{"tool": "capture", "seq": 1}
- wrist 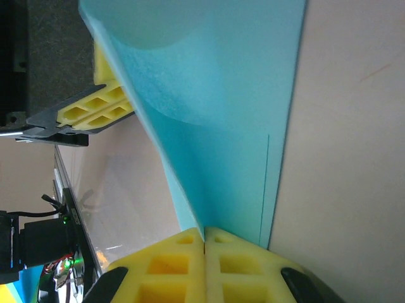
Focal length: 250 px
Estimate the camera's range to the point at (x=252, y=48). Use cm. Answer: ~8.0cm
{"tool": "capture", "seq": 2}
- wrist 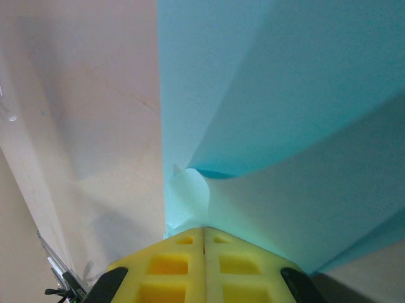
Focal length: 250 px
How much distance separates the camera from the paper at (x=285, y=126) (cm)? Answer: ~5.7cm
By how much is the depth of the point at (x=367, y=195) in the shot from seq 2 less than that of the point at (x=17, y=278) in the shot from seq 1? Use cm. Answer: 27.0cm
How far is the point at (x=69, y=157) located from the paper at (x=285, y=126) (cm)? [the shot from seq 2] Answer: ~17.6cm
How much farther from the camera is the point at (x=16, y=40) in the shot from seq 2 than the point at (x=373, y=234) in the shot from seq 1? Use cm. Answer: 12.2cm
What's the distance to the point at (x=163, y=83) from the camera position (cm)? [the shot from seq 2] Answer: ~8.2cm
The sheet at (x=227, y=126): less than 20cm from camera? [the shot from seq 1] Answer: yes
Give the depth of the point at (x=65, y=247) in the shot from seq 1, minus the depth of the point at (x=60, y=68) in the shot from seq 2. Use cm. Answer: 21.7cm
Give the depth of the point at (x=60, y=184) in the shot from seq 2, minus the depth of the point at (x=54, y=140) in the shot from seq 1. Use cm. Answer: 10.1cm
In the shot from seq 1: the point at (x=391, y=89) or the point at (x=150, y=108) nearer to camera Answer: the point at (x=391, y=89)
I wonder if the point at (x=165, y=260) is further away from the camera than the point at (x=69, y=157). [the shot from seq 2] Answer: no
